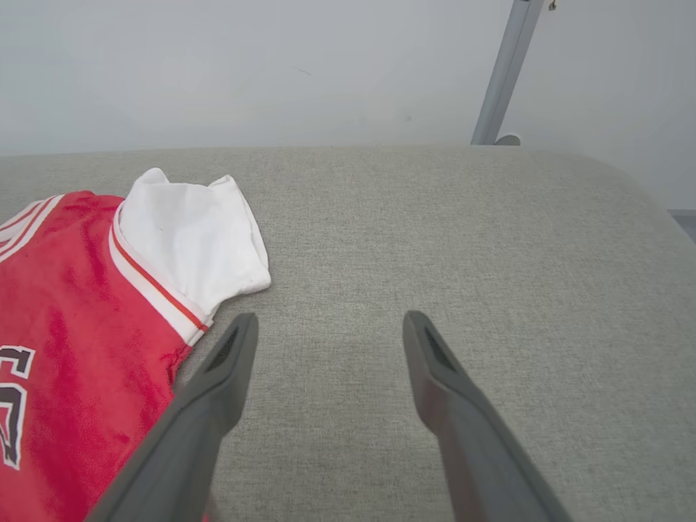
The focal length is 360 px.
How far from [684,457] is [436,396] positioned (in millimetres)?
206

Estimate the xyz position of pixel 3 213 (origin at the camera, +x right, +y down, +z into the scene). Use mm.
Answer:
(-309, -43, 291)

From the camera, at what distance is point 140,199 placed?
0.805 ft

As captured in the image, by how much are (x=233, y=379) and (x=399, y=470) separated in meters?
0.14

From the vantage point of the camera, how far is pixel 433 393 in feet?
0.28

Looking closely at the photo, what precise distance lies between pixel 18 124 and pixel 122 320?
1.476ft

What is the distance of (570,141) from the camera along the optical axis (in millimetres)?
620

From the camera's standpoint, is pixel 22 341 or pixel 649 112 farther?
pixel 649 112

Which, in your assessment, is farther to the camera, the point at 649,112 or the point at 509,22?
the point at 649,112

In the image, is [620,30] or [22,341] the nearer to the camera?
[22,341]

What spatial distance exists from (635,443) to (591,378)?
0.04 m

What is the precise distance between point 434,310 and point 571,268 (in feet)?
0.38

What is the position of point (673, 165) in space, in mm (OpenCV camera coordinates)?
(600, -176, 680)

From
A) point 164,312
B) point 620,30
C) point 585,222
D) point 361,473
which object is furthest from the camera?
point 620,30

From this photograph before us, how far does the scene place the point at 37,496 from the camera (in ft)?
0.48

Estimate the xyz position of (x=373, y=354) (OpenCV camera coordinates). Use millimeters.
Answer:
(15, 56, 215)

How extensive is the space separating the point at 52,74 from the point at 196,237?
373 millimetres

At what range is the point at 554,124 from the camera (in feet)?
1.95

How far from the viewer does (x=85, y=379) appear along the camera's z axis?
18.1 centimetres

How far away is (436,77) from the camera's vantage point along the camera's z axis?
0.48m

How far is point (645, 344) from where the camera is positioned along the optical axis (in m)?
0.23

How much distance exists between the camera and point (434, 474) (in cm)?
18.1

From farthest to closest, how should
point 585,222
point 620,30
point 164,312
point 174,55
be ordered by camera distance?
point 620,30 > point 174,55 > point 585,222 > point 164,312
